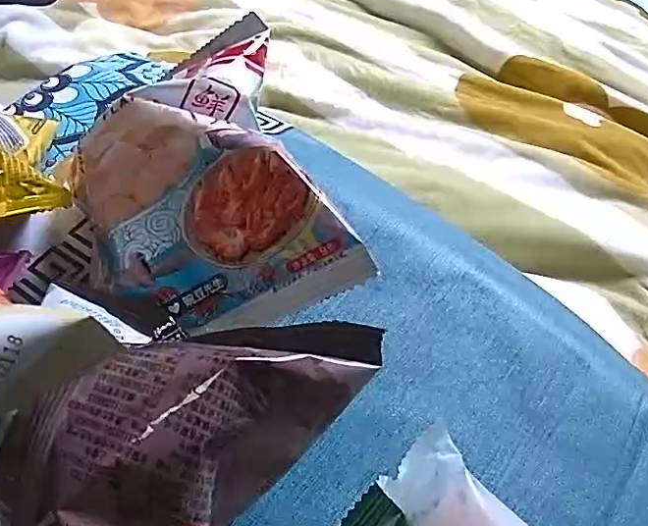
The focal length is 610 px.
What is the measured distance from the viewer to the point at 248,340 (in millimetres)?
126

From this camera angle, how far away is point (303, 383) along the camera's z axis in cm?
12.6

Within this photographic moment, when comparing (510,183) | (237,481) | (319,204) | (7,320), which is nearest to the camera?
(7,320)

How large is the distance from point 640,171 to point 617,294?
7.89 inches

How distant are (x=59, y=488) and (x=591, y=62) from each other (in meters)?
0.761

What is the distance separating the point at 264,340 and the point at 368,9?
697 mm

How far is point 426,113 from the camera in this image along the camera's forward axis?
23.17 inches

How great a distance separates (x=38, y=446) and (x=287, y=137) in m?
0.211

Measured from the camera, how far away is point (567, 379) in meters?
0.213

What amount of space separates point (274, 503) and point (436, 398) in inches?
2.62

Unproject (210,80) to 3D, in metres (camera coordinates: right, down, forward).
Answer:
(-0.033, -0.059, 0.186)

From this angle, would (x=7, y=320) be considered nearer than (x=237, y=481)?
Yes

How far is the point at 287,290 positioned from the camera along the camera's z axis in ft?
0.585

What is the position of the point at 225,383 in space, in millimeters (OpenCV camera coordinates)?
(-20, 24, 120)

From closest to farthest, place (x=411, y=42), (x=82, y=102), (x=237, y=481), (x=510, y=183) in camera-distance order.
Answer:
(x=237, y=481) < (x=82, y=102) < (x=510, y=183) < (x=411, y=42)

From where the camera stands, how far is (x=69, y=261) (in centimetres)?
21.5

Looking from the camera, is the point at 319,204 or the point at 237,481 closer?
the point at 237,481

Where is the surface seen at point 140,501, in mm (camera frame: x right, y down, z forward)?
(-38, 50, 115)

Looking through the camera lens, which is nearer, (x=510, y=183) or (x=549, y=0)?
(x=510, y=183)

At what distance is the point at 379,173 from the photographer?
0.507 m

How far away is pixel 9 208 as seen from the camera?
19.2 cm

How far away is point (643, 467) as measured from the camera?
193 millimetres

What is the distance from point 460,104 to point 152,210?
0.481m
